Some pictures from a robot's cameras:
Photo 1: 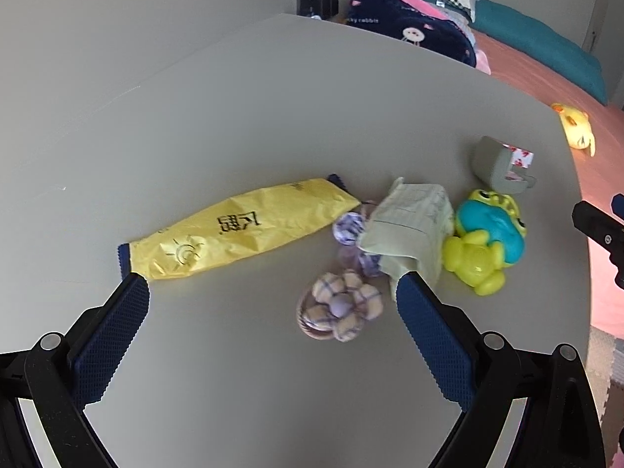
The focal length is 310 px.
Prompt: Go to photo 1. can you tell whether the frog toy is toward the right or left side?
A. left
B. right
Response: B

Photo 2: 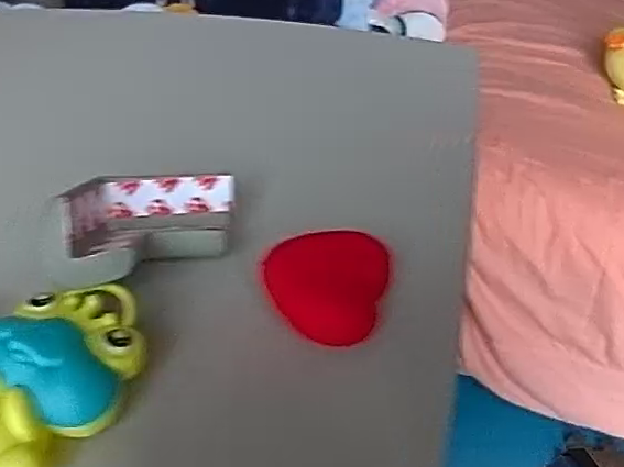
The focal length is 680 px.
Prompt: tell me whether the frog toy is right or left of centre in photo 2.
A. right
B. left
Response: B

